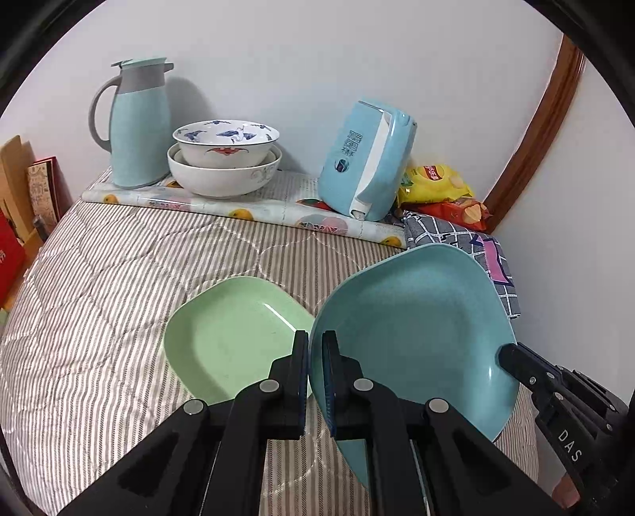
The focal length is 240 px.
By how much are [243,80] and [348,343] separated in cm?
47.7

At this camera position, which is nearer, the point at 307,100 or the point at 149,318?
the point at 149,318

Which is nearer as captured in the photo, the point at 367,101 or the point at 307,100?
the point at 367,101

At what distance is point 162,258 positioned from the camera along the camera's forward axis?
0.916 ft

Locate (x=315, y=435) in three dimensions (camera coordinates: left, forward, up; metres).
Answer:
(-0.002, 0.203, -0.155)

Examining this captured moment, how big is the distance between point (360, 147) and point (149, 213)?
1.149 feet

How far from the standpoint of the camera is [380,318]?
14.4 cm

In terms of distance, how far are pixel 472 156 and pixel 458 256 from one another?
0.517 m

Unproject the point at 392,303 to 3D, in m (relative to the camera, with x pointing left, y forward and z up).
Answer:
(-0.049, 0.146, -0.017)

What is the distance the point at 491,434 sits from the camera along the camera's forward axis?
0.107 m

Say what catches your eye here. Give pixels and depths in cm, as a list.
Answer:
- green plate [234,334]: 23.7 cm
- big blue plate [413,337]: 14.5 cm

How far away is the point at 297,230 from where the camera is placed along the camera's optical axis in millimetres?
374

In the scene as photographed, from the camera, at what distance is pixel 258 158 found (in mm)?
336

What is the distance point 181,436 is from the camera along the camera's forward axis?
5.2 centimetres

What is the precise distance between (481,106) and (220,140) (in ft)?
1.891

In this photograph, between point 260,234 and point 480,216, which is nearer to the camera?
point 260,234

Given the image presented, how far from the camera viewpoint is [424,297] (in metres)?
0.152

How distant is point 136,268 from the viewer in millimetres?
258
